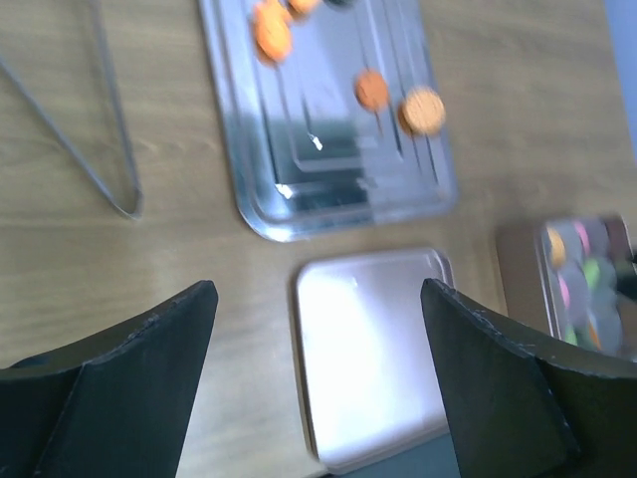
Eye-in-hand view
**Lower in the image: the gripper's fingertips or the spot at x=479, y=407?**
The spot at x=479, y=407 is lower in the image.

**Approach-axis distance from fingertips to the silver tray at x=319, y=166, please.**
0.221 m more.

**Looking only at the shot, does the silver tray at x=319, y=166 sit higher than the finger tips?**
Yes.

